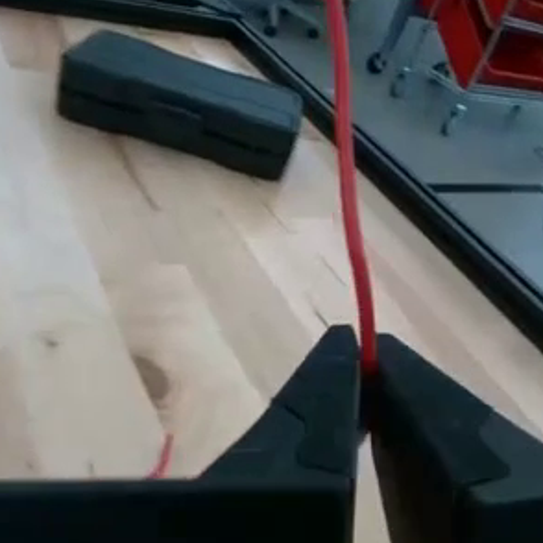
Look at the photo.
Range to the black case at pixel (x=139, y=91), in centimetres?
37.4 cm
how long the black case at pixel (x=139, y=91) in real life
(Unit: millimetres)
149 mm
